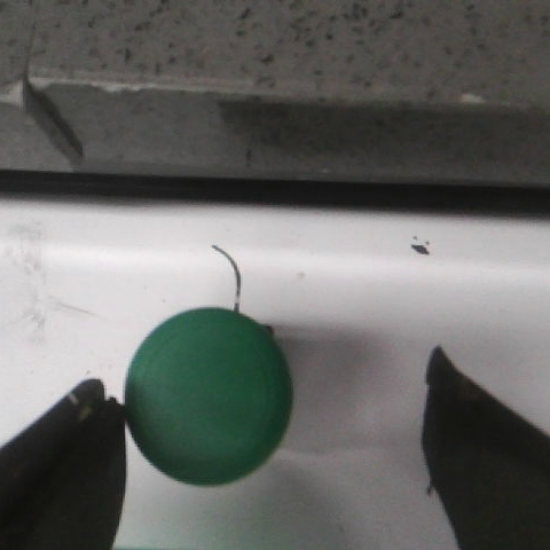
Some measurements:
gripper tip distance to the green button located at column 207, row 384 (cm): 1.9
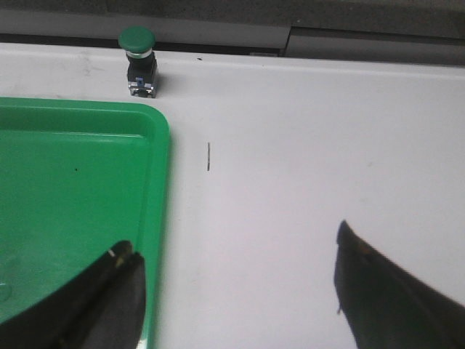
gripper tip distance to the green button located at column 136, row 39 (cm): 32.6
